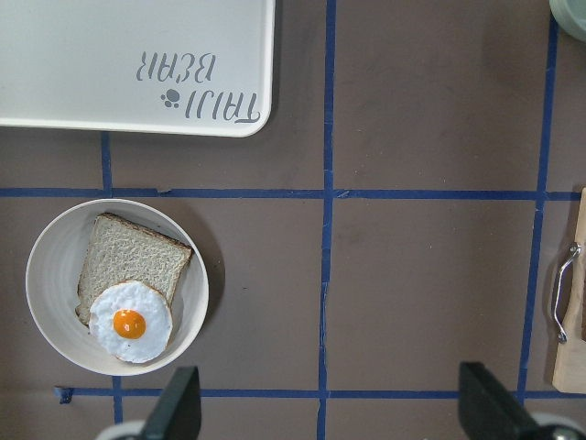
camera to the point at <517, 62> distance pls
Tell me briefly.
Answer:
0.453 meters from the camera.
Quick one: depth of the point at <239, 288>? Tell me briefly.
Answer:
Estimated at 0.486 meters.
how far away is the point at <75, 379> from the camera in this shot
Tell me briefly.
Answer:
Depth: 0.502 meters.
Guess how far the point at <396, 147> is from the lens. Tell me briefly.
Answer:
Maybe 0.465 meters.
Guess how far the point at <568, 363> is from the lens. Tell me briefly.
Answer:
The point at <568, 363> sits about 0.489 meters away.
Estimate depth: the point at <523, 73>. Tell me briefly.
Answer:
Approximately 0.454 meters.
